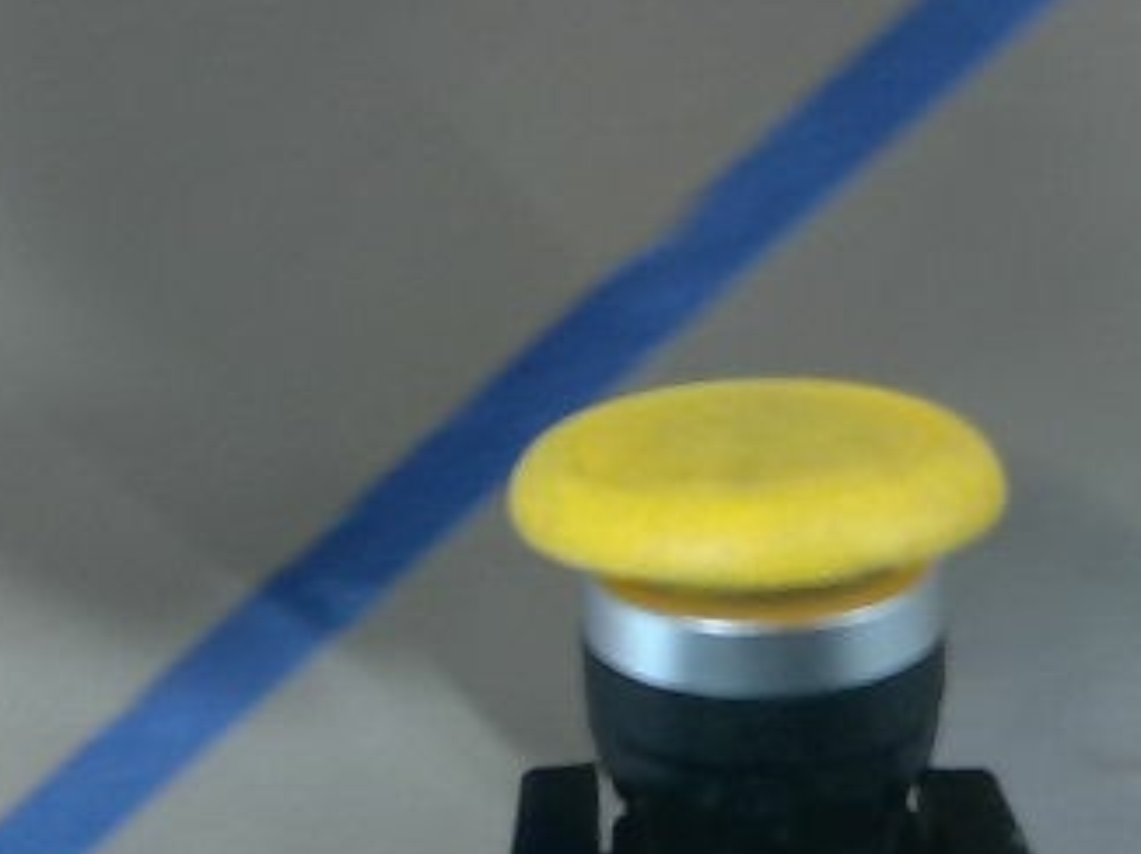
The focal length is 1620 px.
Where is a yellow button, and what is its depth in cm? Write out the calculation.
Location: (733, 488)
Endpoints: (512, 486), (1002, 486)
Apparent size = 1002 - 512 = 490 px
Real size ≈ 4.0 cm
Distance from the camera = focal length × real size / apparent size = 1620 × 4.0 / 490 = 13.2 cm
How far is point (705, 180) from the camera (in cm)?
17.1
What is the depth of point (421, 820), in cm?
18.2
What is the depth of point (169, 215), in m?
0.17
